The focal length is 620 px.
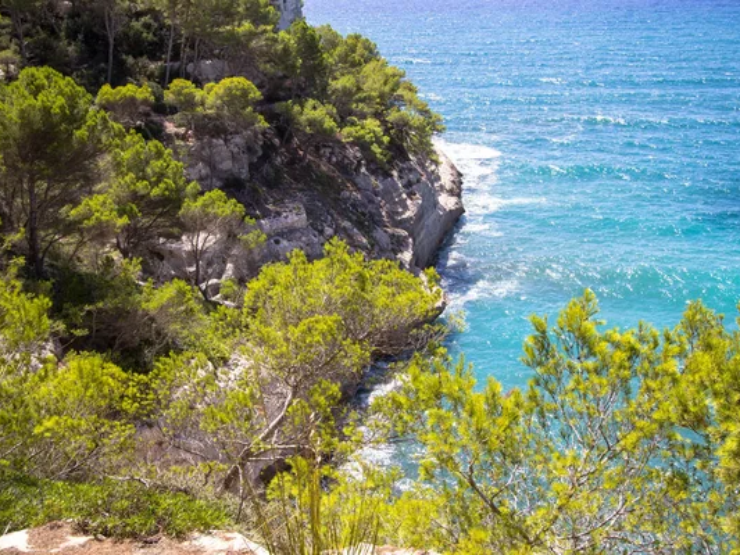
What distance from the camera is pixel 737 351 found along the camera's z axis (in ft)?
29.9

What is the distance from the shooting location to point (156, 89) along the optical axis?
1405 inches

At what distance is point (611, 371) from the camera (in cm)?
971

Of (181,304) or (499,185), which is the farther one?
(499,185)

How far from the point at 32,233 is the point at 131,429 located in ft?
31.3

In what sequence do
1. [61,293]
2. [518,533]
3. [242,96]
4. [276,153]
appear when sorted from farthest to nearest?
[276,153] → [242,96] → [61,293] → [518,533]

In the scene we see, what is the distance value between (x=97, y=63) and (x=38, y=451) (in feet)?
104

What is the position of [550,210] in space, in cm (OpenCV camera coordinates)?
(1336, -498, 4592)

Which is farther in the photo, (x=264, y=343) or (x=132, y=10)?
(x=132, y=10)

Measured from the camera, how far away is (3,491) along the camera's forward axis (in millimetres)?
9829

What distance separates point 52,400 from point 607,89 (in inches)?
3133

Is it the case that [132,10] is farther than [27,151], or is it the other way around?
[132,10]

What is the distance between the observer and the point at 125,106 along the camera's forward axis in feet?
99.7

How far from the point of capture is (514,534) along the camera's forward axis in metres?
9.21

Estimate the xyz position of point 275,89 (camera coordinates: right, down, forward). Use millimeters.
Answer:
(-6301, -12577, 41957)

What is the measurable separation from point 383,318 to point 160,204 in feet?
37.3

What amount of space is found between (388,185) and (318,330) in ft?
91.2

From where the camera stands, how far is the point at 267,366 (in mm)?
14652

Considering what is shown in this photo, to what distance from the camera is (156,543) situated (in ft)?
30.3

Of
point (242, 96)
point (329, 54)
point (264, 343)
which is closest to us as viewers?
point (264, 343)

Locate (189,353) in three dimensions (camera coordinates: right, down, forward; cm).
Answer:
(-448, 188, 1566)

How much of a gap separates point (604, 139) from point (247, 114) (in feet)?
134

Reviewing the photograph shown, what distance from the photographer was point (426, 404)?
962 centimetres
